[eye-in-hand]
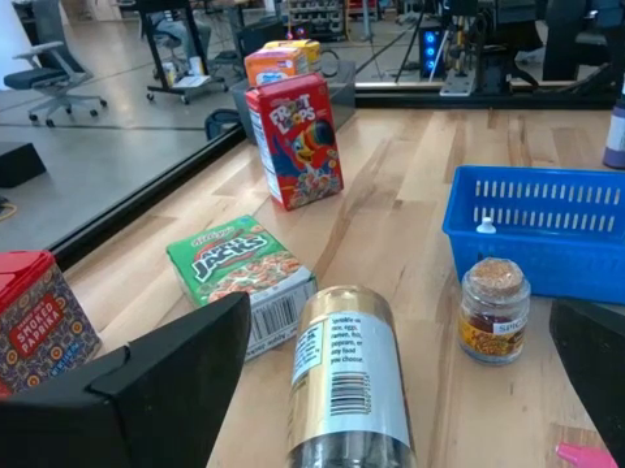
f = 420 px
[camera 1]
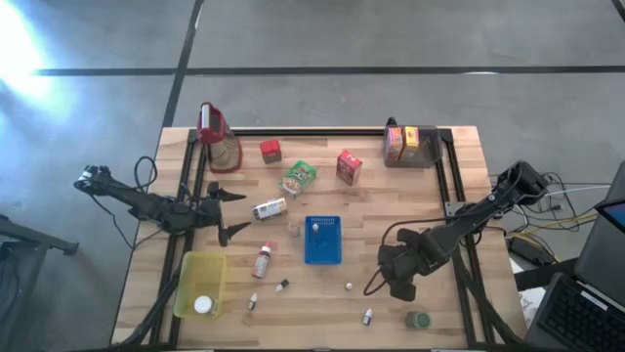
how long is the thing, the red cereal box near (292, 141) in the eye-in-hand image 14.6cm.
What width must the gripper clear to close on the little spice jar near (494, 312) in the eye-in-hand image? Around 4.5cm, I'd say.
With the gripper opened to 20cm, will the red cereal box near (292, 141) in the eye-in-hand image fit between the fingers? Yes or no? yes
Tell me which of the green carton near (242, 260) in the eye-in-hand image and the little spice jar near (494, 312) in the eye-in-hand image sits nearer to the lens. It's the little spice jar.
